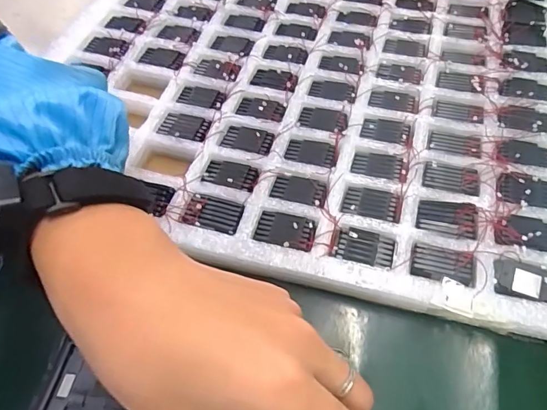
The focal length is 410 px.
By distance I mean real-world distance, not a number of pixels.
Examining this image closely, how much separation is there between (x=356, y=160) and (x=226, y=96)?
13.0cm

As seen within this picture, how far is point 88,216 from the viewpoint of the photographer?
224 millimetres

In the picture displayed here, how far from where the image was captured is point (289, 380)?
7.19 inches

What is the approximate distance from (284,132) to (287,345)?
18.2 cm

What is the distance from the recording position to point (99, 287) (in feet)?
0.67

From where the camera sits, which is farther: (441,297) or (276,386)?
(441,297)

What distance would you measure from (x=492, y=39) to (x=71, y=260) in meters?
0.38

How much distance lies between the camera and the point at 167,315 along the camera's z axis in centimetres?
19.7

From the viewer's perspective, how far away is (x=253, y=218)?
0.992ft

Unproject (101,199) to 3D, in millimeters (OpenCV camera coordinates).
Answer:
(-85, -4, 229)

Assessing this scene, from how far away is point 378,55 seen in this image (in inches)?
14.34

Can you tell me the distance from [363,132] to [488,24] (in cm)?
18.5

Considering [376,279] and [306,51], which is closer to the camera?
[376,279]

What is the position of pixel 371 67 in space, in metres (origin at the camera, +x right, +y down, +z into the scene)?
(0.088, -0.126, 0.358)

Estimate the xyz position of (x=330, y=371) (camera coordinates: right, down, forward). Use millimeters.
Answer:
(28, 77, 202)

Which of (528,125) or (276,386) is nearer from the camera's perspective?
(276,386)

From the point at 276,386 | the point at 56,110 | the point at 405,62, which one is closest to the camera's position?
the point at 276,386

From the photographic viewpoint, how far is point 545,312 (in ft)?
0.77

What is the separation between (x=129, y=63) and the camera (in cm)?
39.5

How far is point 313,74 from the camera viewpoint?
0.36 meters

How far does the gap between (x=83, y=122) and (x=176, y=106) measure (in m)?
0.12

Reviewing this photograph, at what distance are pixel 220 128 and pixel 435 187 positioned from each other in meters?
0.18

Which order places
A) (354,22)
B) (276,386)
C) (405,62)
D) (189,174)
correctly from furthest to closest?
(354,22), (405,62), (189,174), (276,386)
